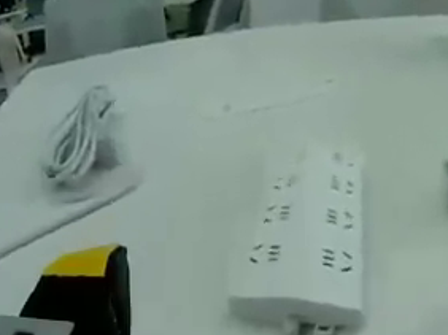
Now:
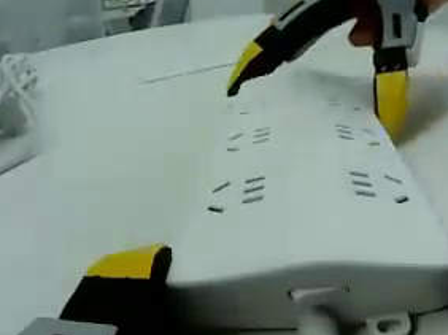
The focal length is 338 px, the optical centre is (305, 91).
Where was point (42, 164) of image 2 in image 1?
[139, 204]
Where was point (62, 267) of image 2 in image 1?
[168, 280]
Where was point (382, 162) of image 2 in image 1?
[346, 241]
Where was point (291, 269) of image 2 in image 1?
[282, 298]
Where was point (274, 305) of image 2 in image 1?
[273, 312]
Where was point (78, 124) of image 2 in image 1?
[160, 168]
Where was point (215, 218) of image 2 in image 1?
[252, 265]
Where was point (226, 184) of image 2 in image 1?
[260, 246]
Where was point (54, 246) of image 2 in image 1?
[161, 268]
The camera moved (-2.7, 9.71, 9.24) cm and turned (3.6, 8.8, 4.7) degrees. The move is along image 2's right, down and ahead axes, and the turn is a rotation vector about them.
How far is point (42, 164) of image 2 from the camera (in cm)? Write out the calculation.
Match in image 1: (139, 204)
Lens distortion: too large to triangulate
Depth ≈ 16.4 cm
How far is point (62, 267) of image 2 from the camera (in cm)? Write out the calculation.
Match in image 1: (168, 280)
Lens distortion: too large to triangulate
Depth ≈ 9.3 cm
